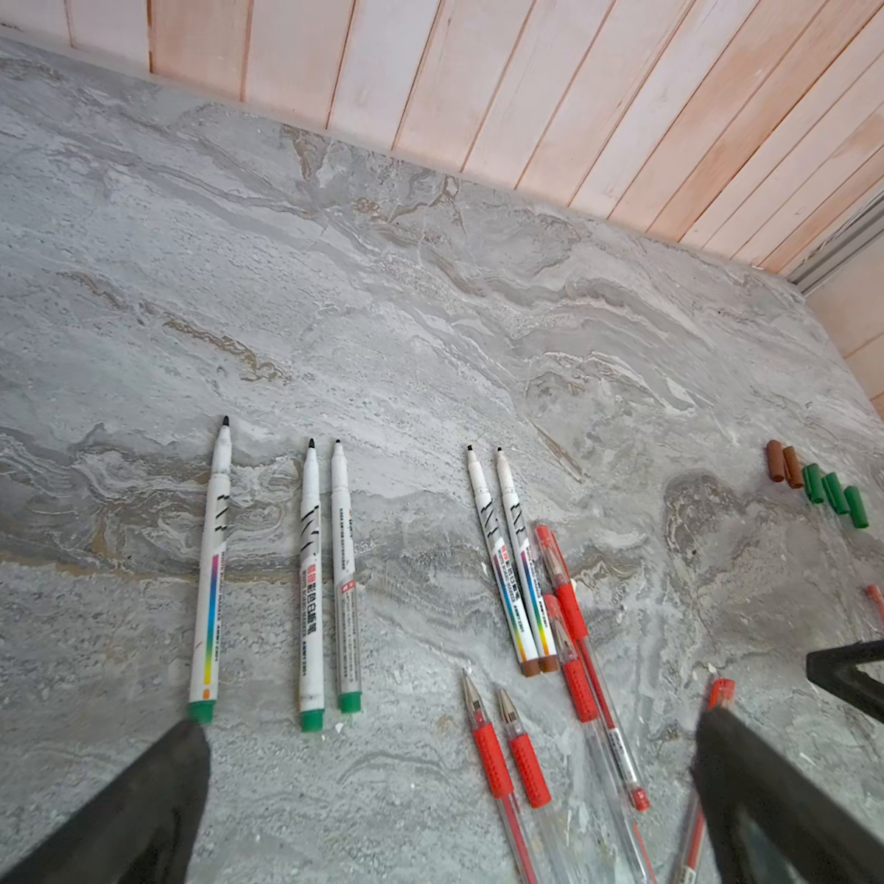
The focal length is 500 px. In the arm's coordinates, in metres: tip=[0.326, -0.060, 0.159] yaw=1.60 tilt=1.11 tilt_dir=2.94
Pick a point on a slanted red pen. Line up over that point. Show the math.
Slanted red pen: pixel (556, 566)
Spot straight below the gripper: (310, 772)
Gap right in the image ≈ 0.130 m
Gap up in the image ≈ 0.102 m
Image right, in the arm's axes = (cos(yaw), sin(yaw)) = (cos(1.60), sin(1.60)) = (-0.029, 1.000)
Image up, in the arm's axes = (-sin(yaw), cos(yaw)) = (-1.000, -0.029)
Move = gap right * image right + gap up * image up = 0.130 * (-0.029, 1.000) + 0.102 * (-1.000, -0.029) = (-0.106, 0.127) m
Goal = tip + move = (0.326, -0.060) + (-0.106, 0.127) = (0.220, 0.067) m
Distance to move = sqrt((-0.106)^2 + 0.127^2) = 0.165 m
Lined up before the move (within 0.02 m)? 0.165 >= 0.02, so no
